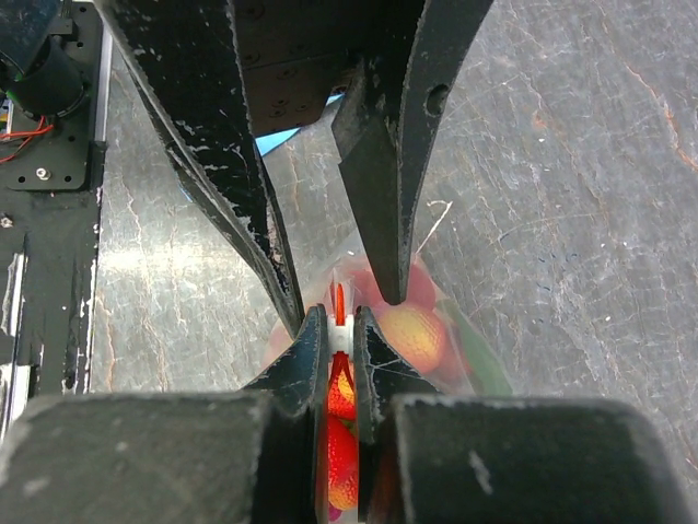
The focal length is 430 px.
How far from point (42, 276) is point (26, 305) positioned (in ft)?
0.091

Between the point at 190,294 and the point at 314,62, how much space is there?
0.300 m

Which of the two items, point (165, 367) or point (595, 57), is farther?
point (595, 57)

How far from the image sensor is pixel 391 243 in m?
0.146

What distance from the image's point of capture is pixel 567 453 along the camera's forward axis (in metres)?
0.032

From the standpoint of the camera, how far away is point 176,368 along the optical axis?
0.367m

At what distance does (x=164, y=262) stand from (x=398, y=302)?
29.0 centimetres

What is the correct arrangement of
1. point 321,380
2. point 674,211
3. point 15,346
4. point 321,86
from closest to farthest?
point 321,380, point 321,86, point 15,346, point 674,211

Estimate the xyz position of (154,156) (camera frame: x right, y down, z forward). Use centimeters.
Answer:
(-18.5, -10.0, 40.5)

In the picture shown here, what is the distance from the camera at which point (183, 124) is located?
91 millimetres

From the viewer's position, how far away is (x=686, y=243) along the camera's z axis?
0.427 metres

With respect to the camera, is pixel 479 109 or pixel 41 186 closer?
pixel 41 186

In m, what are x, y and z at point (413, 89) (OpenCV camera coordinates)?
(0.016, -0.044, 0.110)

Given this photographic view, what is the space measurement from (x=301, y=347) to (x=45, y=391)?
36.2cm

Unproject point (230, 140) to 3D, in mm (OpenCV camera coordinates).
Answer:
(-28, -28, 99)

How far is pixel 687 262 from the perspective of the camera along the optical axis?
0.423 m

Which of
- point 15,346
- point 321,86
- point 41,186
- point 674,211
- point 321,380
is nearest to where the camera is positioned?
point 321,380

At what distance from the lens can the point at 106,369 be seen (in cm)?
36.3

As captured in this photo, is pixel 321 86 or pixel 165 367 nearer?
pixel 321 86

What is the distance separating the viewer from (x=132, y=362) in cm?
36.6

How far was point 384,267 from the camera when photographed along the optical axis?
0.518ft

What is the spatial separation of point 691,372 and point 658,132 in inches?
9.76

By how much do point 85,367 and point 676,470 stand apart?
0.530m
